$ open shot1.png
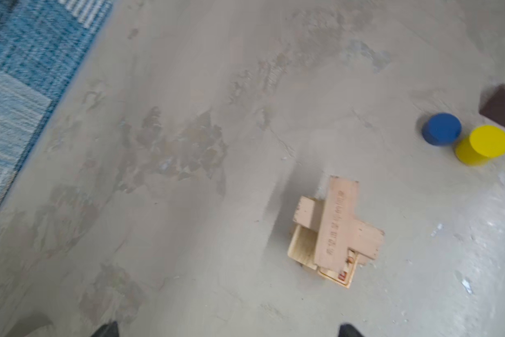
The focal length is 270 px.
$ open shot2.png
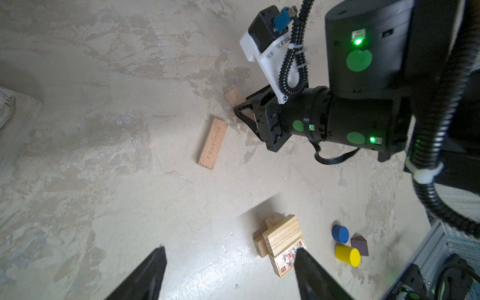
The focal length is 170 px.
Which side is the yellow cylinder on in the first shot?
right

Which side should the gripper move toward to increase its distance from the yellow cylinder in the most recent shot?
left

